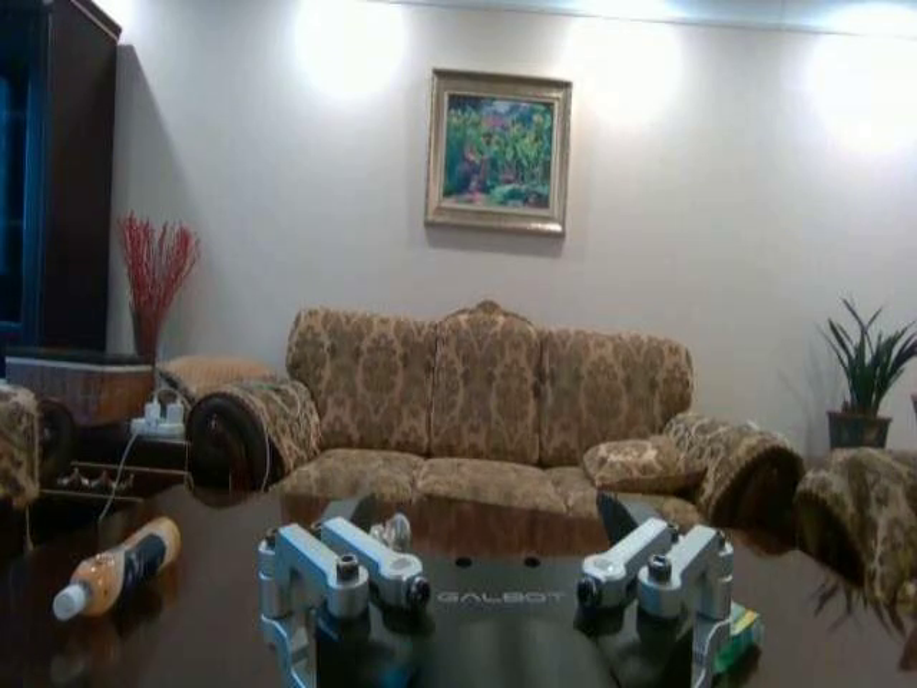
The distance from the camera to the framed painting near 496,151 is 263.5 cm.
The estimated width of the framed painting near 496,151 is 78.4 cm.
